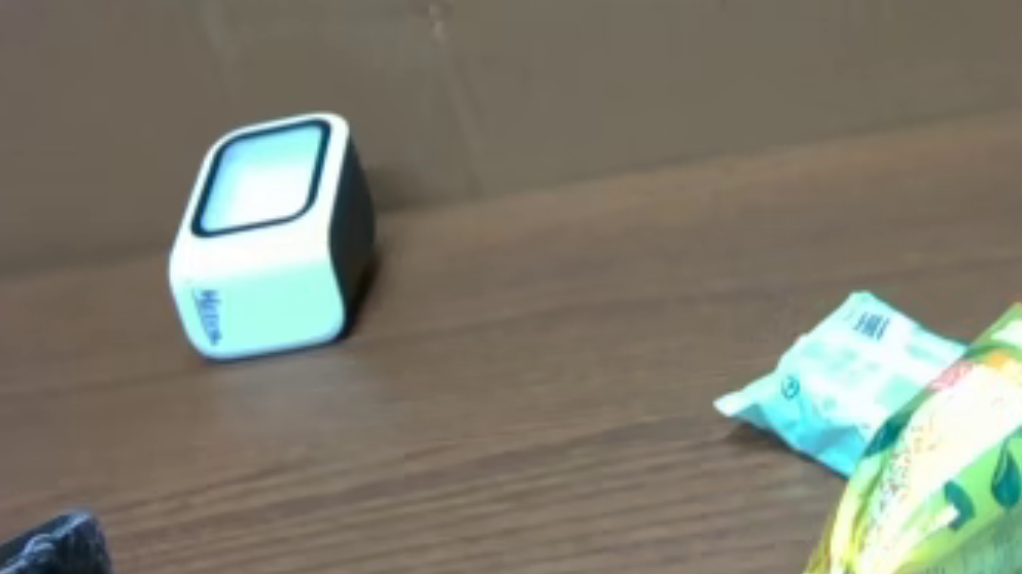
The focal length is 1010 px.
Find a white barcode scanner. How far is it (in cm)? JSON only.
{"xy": [276, 236], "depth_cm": 52.1}
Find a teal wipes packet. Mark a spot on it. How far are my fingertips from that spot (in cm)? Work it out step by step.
Where the fingertips would meet: pixel (591, 569), depth ≈ 9.5 cm
Teal wipes packet: pixel (866, 359), depth ≈ 37.8 cm
Forward = object depth - fingertip depth = 37.8 - 9.5 = 28.3 cm
Right of the fingertips ≈ 10.3 cm
Down from the fingertips ≈ 2.5 cm
Straight-line distance = √(forward² + right² + down²) = √(28.3² + 10.3² + 2.5²) = 30.2 cm
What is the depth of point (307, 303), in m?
0.526
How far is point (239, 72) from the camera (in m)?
0.659
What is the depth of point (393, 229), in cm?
65.2
